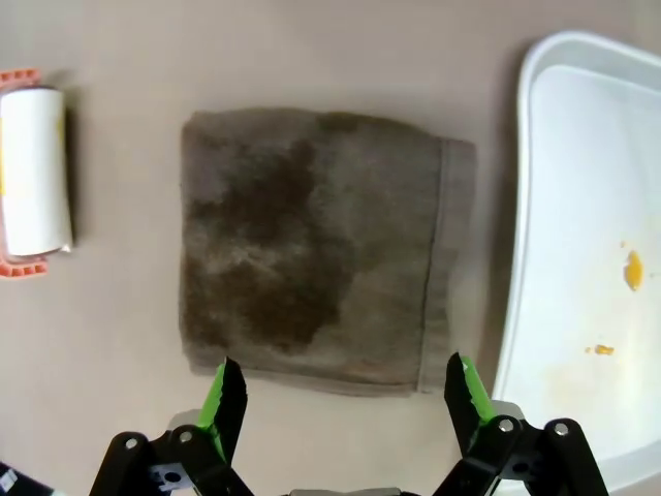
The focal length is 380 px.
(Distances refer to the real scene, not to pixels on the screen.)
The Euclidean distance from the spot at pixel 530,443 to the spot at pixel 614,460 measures 25.7cm.
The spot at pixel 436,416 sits 23.8cm from the camera.
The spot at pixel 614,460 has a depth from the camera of 21.3cm.
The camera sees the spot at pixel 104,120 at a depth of 23.0cm.
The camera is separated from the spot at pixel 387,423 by 24.7cm.
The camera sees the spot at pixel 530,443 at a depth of 8.4cm.
